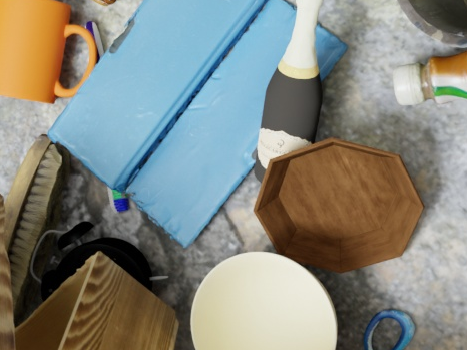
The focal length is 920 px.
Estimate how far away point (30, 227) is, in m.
0.858
